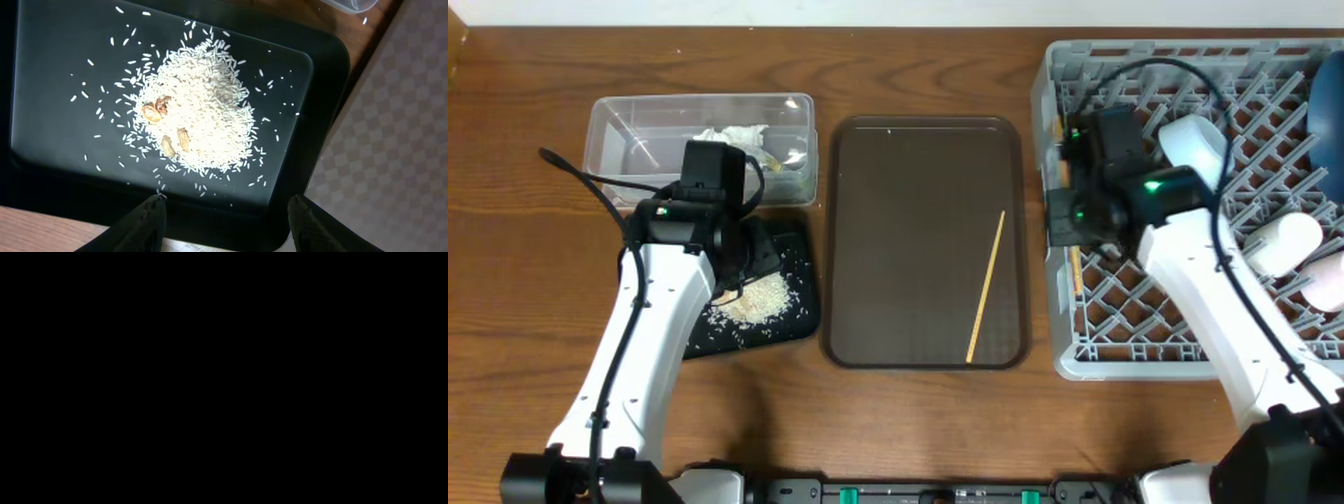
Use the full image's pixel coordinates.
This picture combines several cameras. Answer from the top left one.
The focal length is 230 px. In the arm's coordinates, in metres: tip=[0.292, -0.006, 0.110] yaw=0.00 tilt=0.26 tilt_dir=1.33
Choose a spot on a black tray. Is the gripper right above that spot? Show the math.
Black tray: at (56, 84)
Where the gripper would land: (216, 139)
Error right in the image ≈ -0.137 m
Error up in the image ≈ 0.046 m
Image right, in the arm's axes = (cos(yaw), sin(yaw)) = (cos(0.00), sin(0.00)) = (1.000, 0.000)
Image up, in the arm's axes = (-sin(yaw), cos(yaw)) = (0.000, 1.000)
Move = error right × image right + error up × image up = -0.137 × (1.000, 0.000) + 0.046 × (0.000, 1.000) = (-0.137, 0.046) m
Goal = tip + move = (0.292, -0.006) + (-0.137, 0.046) = (0.155, 0.040) m
Distance to move = √((-0.137)² + 0.046²) = 0.145 m
Lined up (within 0.02 m)? 0.145 ≥ 0.02, so no
